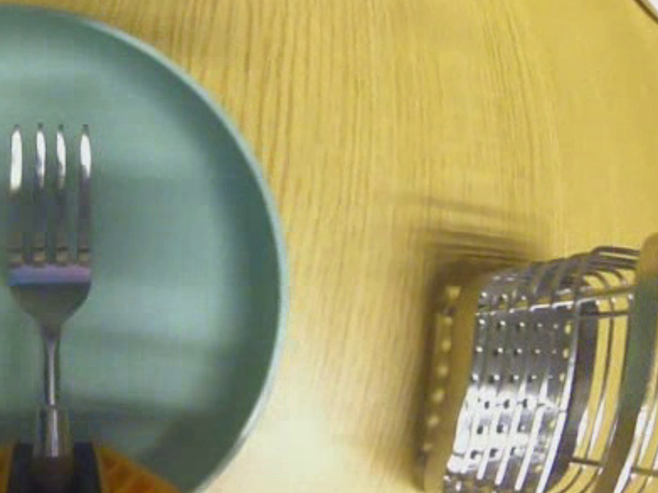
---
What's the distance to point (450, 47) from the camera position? Roughly 23.9 cm from the viewpoint.
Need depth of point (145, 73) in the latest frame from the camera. It's 16.3 cm away.
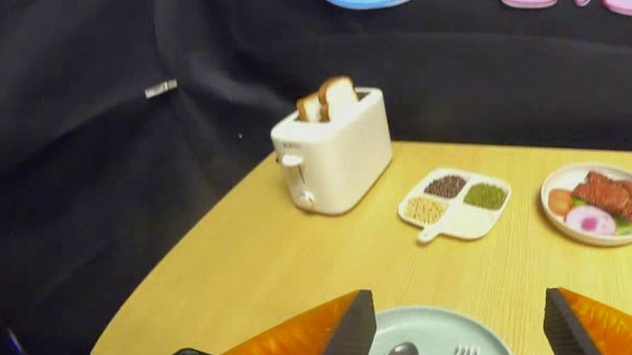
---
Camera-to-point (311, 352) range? That's 10.3 cm.
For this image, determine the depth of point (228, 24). 82.6 cm.
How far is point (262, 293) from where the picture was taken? I'd say 47.1 cm.
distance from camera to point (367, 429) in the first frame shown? 19.0 cm or so.
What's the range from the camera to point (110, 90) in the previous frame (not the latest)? The depth is 16.8 cm.
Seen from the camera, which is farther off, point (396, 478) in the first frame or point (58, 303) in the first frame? Point (396, 478) in the first frame is deeper.
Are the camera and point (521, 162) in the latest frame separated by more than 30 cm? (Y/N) Y
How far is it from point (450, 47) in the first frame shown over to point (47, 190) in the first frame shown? About 19.1 cm, straight-line.
